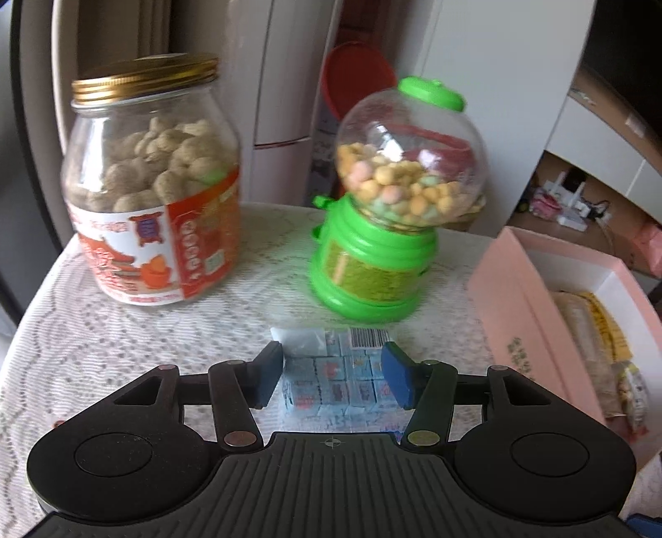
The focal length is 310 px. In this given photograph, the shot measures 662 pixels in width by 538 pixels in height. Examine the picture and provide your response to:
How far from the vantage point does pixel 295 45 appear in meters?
0.433

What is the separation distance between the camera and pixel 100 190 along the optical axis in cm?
12.0

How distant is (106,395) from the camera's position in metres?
0.127

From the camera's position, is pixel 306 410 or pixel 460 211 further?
pixel 460 211

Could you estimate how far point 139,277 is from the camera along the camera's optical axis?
152 millimetres

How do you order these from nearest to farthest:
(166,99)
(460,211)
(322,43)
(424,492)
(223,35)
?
(424,492) → (166,99) → (460,211) → (223,35) → (322,43)

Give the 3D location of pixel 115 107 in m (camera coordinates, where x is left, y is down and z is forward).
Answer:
(0.103, -0.078, 0.107)

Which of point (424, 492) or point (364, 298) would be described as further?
point (364, 298)

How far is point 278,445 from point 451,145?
0.147 meters

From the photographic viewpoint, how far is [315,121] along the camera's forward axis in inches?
23.31

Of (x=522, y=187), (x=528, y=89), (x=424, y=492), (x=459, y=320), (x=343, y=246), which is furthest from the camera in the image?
(x=522, y=187)

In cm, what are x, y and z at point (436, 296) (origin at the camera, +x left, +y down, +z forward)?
(-8.2, 2.1, 23.1)

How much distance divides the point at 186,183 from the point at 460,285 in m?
0.216

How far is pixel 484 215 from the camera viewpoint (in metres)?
0.878

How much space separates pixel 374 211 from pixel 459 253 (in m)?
0.149

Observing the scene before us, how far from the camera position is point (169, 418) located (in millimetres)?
62

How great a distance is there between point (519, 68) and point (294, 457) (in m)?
0.865

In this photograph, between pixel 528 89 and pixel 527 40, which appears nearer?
pixel 527 40

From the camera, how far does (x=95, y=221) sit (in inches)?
4.91

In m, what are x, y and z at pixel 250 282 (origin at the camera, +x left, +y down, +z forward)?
(0.054, 0.009, 0.206)

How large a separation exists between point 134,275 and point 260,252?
9.9 cm

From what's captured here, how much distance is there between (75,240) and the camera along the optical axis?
0.199 m

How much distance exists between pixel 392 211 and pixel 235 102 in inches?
17.89
